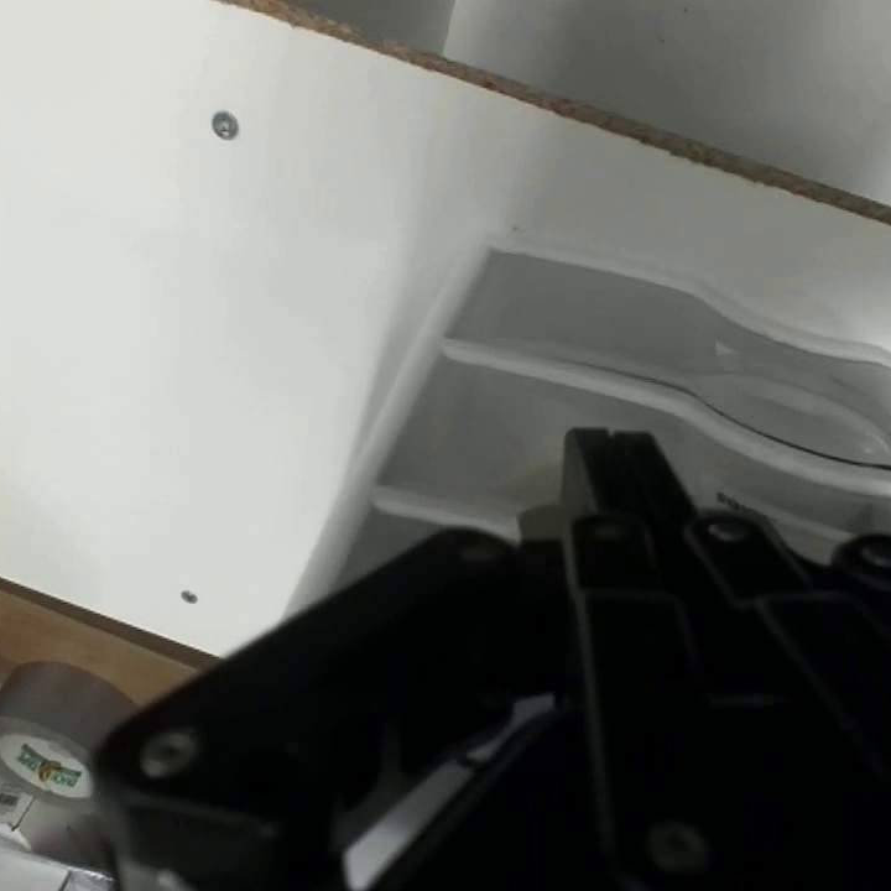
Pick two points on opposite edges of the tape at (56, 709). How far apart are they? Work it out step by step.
Actual size ≈ 9.0 cm
Edge pixels: (20, 786), (78, 668)
Size in pixels = √((78 − 20)² + (786 − 668)²) = 131 px
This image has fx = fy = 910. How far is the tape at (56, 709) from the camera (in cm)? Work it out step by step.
Depth = focal length × actual size ÷ size in pixels = 910 × 9.0 ÷ 131 = 62.5 cm
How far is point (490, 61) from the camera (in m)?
0.51
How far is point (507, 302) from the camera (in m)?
0.23
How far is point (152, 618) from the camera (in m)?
0.42
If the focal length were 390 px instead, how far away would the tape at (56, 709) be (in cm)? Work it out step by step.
Depth = focal length × actual size ÷ size in pixels = 390 × 9.0 ÷ 131 = 26.8 cm
